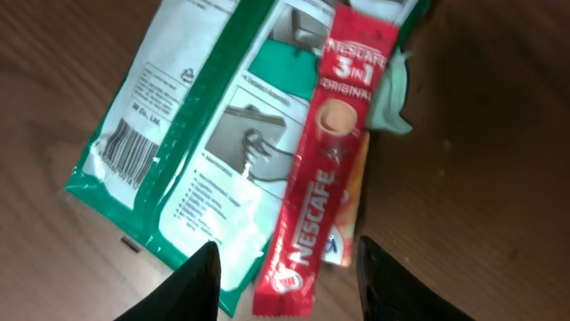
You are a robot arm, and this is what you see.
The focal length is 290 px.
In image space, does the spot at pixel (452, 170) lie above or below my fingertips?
Above.
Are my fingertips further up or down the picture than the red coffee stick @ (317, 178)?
Down.
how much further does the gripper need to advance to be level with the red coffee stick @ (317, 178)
Around 5.1 centimeters.
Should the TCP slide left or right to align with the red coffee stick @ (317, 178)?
Right.
